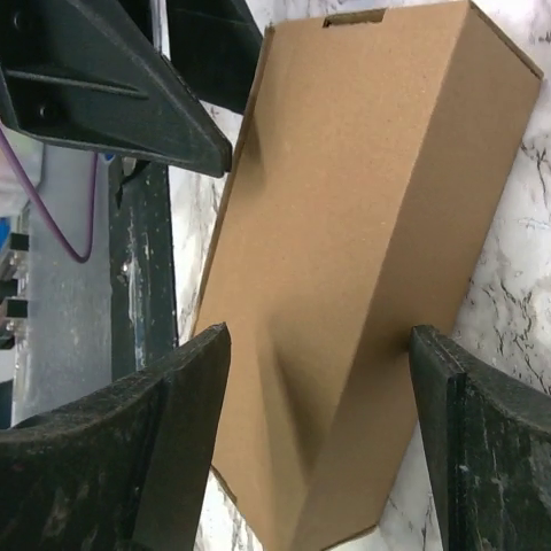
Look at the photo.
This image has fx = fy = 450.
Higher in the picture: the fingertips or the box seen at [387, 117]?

the box seen at [387, 117]

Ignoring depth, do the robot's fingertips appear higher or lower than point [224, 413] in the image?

higher

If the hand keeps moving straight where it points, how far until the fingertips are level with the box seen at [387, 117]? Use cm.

approx. 3.9cm

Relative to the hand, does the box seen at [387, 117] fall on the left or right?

right

